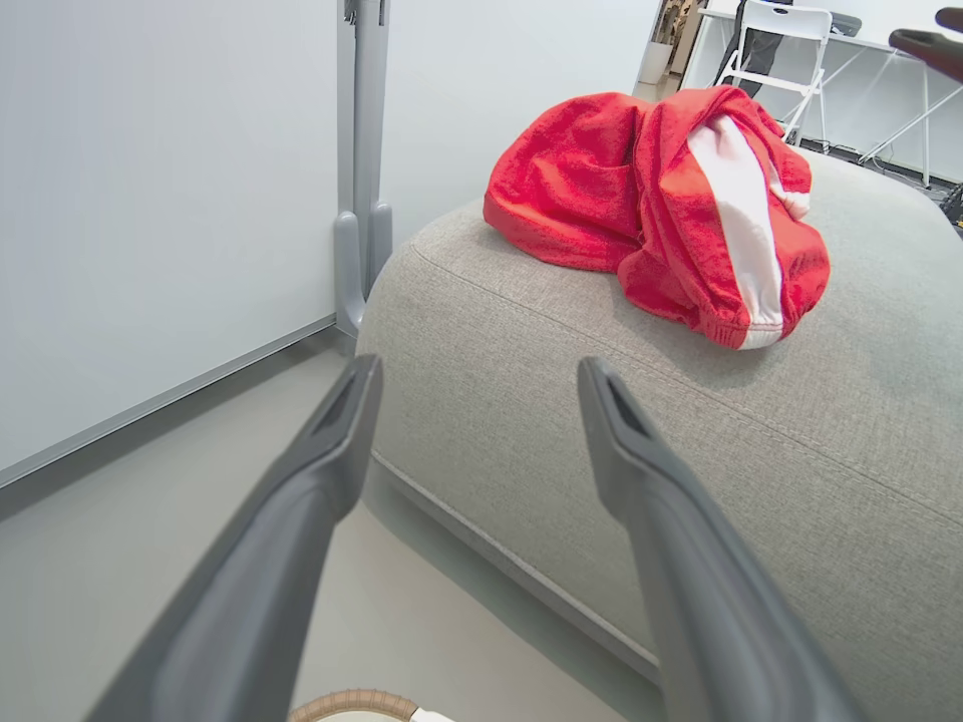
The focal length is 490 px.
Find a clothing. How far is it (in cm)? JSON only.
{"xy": [650, 192], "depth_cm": 29.6}
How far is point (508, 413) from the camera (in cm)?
36.0
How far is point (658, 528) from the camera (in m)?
0.07
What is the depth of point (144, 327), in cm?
51.1
